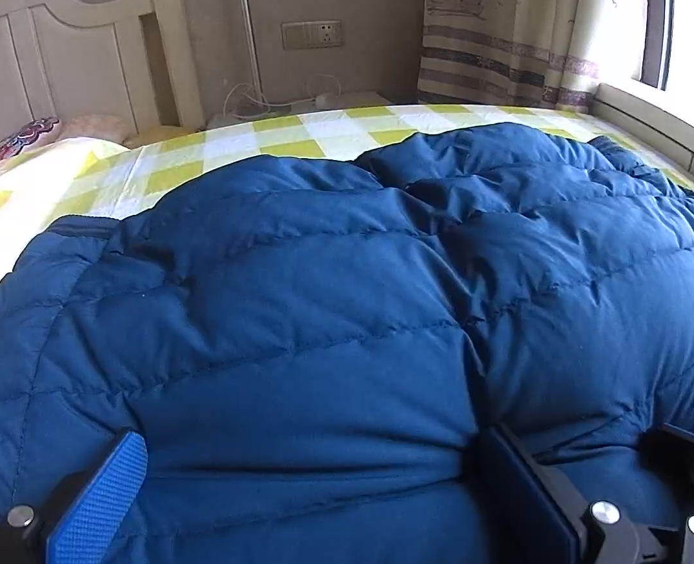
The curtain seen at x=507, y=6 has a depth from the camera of 66.2 cm.
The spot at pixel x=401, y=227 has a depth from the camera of 15.1 cm.
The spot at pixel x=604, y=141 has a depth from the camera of 27.3 cm.
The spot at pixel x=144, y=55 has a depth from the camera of 83.5 cm.
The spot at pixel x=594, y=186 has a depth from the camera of 17.9 cm.
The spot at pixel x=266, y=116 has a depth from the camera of 93.7 cm.
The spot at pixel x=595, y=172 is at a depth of 19.6 cm.
